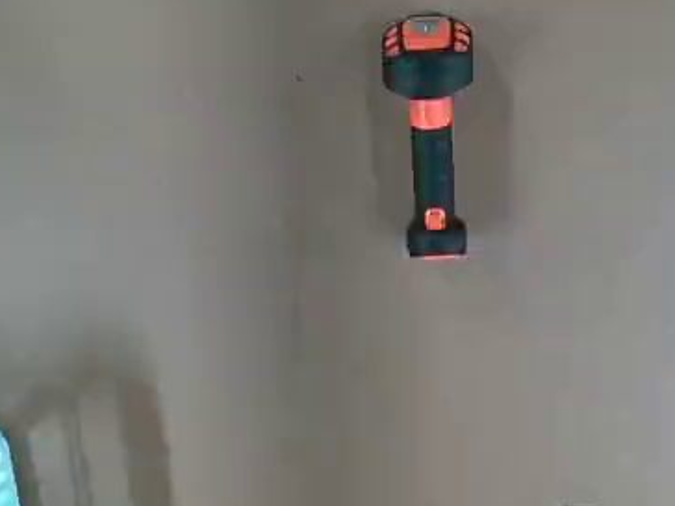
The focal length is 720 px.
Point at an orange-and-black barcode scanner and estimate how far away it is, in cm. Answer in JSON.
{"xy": [429, 45], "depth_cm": 52.9}
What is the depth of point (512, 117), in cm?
60.6
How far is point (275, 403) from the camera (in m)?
0.664
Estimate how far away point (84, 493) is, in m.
0.691
